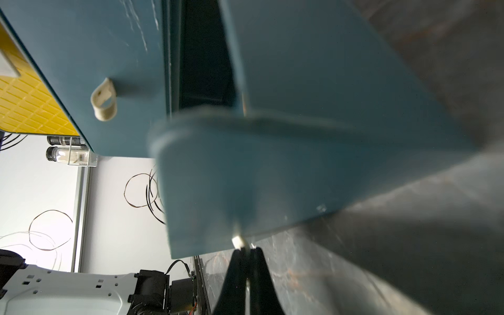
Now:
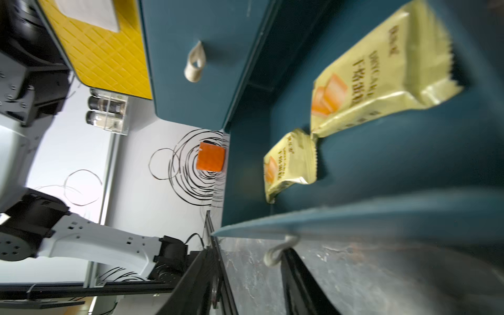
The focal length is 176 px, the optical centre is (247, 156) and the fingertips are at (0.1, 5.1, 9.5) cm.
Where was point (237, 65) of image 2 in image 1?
[158, 95]
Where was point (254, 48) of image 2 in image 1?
[169, 78]
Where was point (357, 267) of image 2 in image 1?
[294, 295]
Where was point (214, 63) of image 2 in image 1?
[130, 97]
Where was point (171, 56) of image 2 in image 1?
[79, 95]
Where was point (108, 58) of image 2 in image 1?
[23, 102]
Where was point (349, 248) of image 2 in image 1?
[287, 273]
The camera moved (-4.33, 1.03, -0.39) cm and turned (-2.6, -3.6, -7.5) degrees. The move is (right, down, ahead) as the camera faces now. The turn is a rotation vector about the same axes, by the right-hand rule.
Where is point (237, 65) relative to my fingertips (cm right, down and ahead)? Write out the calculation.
Same point in image 1: (158, 95)
Lens distortion: small
Without the rotation = (158, 95) rotated by (2.6, 3.6, 7.5) degrees = (179, 77)
Disparity in x = 179 − 237 = -58 px
Pixels from centre = 179 − 247 = -68 px
Depth = (focal length × move right − pixels from centre × move ahead) / disparity = (176 × (-4.33) − (-68) × (-0.39)) / (-58) = (-762.08 − 26.52) / (-58) = -788.6 / (-58) = 13.6 cm
Right of the camera ≈ -0.8 cm
Down from the camera ≈ -6.6 cm
From the fingertips = (right, down, depth) − fingertips = (-0.8, -6.6, 13.6) − (0.1, 5.1, 9.5) = (-0.9, -11.7, 4.1) cm
Would closing now pinch that exact spot? no
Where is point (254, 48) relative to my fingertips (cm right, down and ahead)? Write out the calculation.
Same point in image 1: (169, 78)
Lens distortion: small
Without the rotation = (169, 78) rotated by (2.6, 3.6, 7.5) degrees = (192, 61)
Disparity in x = 192 − 254 = -62 px
Pixels from centre = 192 − 247 = -55 px
Depth = (focal length × move right − pixels from centre × move ahead) / disparity = (176 × (-4.33) − (-55) × (-0.39)) / (-62) = (-762.08 − 21.45) / (-62) = -783.53 / (-62) = 12.6 cm
Right of the camera ≈ 0.6 cm
Down from the camera ≈ -7.2 cm
From the fingertips = (right, down, depth) − fingertips = (0.6, -7.2, 12.6) − (0.1, 5.1, 9.5) = (0.5, -12.3, 3.1) cm
Would closing now pinch that exact spot? no
